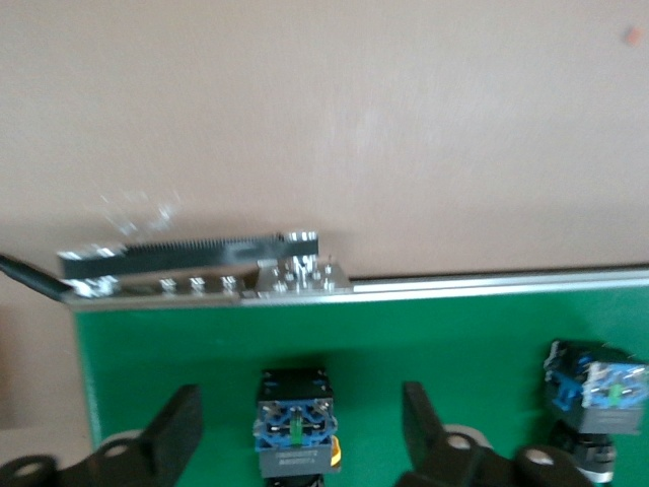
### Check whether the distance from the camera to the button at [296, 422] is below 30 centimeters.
Yes.

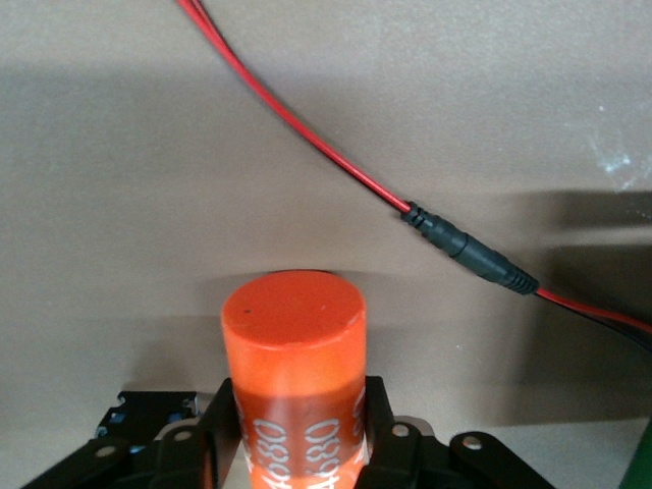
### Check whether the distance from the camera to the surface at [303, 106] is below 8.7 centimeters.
No.

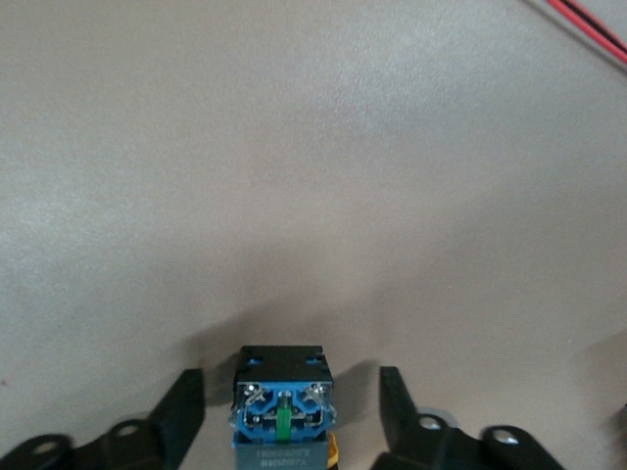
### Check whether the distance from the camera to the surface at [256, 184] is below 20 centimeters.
Yes.

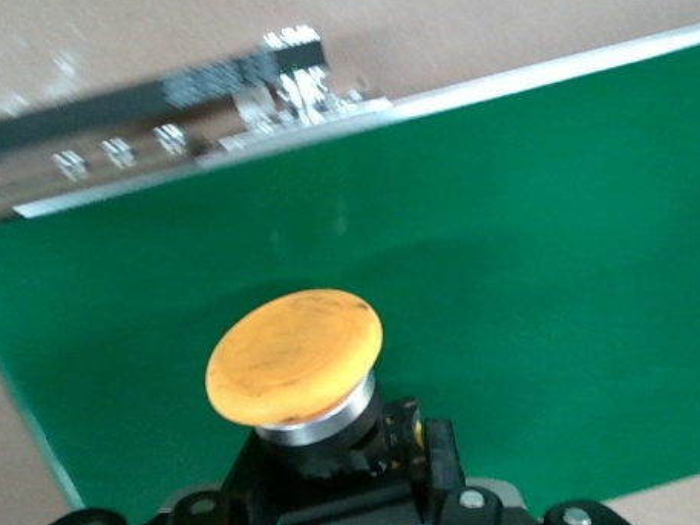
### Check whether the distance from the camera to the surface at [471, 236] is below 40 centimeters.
Yes.

